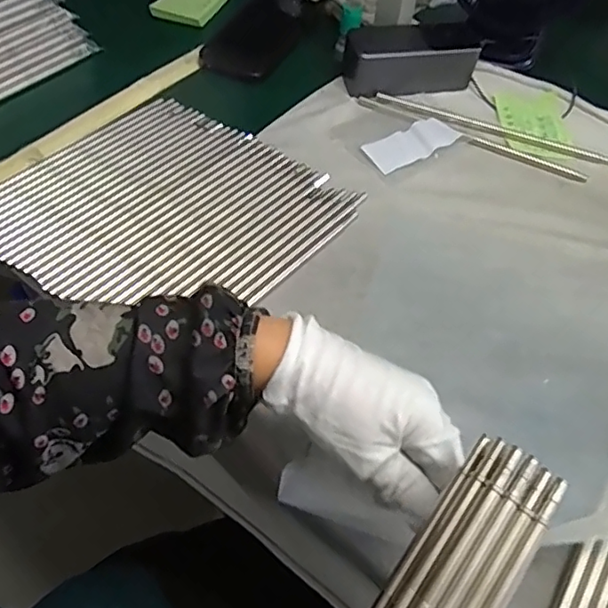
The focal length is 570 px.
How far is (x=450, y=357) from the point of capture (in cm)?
41.7

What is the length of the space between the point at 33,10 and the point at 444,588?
633mm

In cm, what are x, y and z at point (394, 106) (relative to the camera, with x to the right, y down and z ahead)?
(9.3, -20.4, 59.7)

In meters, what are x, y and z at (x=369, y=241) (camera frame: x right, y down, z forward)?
(0.054, -0.052, 0.481)

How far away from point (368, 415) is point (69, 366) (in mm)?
141

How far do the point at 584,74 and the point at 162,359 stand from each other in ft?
3.408

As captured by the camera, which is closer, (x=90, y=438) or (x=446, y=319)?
(x=90, y=438)

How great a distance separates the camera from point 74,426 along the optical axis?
27.7 centimetres

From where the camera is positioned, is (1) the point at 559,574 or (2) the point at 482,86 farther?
(2) the point at 482,86

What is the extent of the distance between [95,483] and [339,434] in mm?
508

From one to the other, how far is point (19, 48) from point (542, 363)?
1.883 ft

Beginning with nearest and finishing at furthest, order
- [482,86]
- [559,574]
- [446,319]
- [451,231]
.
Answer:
1. [559,574]
2. [446,319]
3. [451,231]
4. [482,86]

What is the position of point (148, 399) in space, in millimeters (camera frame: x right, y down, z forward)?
(-74, 46, 272)

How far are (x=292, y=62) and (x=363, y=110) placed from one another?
115 millimetres

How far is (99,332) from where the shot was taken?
26.7 centimetres

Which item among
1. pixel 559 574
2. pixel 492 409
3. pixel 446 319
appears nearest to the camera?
pixel 559 574

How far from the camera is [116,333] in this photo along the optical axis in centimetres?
26.8

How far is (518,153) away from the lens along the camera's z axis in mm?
562

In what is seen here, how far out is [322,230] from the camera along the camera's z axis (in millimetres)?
487

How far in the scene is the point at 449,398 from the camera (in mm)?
395

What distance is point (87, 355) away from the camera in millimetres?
263

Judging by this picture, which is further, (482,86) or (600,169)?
(482,86)

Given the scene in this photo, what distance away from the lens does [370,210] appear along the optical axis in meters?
0.503
